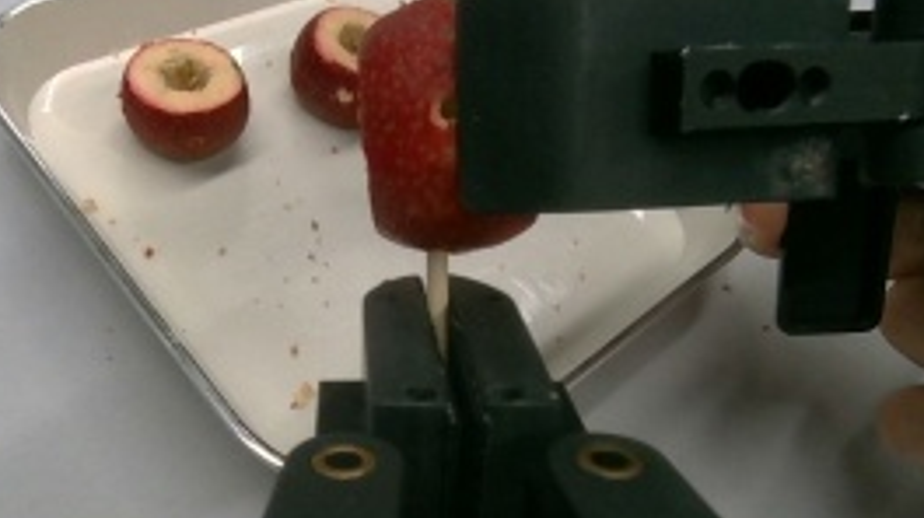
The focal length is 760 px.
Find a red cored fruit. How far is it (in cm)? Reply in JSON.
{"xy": [407, 57], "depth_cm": 8.0}
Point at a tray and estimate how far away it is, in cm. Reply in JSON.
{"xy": [236, 243], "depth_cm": 17.1}
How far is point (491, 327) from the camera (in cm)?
8.7
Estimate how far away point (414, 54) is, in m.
0.080
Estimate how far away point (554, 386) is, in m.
0.075
